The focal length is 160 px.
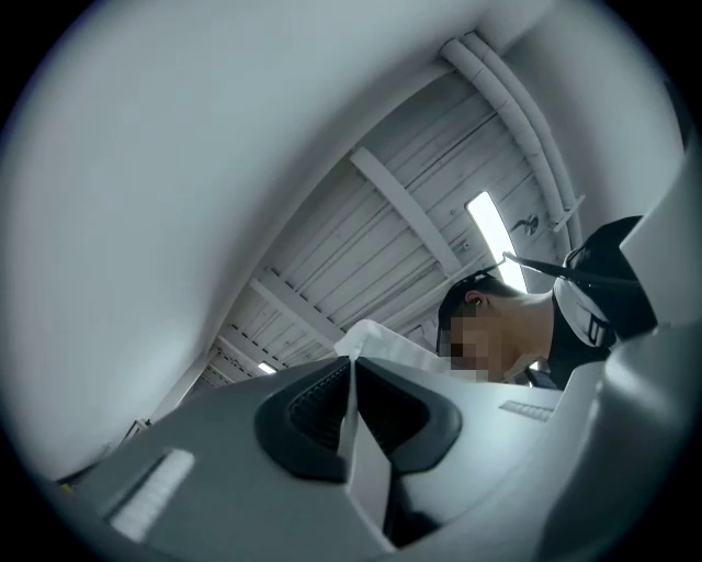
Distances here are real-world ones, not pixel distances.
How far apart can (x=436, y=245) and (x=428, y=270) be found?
0.343 metres

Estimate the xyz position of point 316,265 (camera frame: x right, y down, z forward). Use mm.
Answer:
(-439, -166, 2074)

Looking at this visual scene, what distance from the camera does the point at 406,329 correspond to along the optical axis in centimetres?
228.9

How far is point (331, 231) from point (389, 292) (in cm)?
104.5

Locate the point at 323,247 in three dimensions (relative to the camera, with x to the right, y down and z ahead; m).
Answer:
(-0.337, -0.370, 1.961)

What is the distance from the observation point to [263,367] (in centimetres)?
210.5

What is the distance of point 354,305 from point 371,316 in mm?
290

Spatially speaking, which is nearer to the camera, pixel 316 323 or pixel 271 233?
pixel 271 233

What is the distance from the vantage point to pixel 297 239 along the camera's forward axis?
196.9 cm

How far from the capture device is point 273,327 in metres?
2.664

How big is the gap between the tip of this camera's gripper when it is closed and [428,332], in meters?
2.241

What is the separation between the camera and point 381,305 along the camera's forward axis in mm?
2191

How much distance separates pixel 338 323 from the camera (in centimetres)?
241.6

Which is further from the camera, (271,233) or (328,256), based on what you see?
(328,256)

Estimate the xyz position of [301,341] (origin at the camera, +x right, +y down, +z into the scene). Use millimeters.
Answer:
(-864, 1106, 2701)

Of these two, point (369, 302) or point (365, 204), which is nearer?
point (365, 204)

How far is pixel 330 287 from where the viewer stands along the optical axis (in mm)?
2173

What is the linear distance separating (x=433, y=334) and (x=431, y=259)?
3.063 feet

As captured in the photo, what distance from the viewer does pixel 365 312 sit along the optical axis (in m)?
2.272

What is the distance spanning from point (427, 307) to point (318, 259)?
1568 mm

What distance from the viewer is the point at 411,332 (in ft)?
7.494

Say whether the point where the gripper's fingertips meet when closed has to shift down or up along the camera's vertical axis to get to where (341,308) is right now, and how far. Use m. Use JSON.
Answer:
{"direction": "down", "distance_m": 0.380}

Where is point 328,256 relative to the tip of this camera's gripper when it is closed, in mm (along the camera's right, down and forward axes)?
(-283, -321, 1889)

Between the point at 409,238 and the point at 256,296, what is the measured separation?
238.0cm

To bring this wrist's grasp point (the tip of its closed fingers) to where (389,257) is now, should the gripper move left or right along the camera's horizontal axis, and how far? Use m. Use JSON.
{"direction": "right", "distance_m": 0.443}
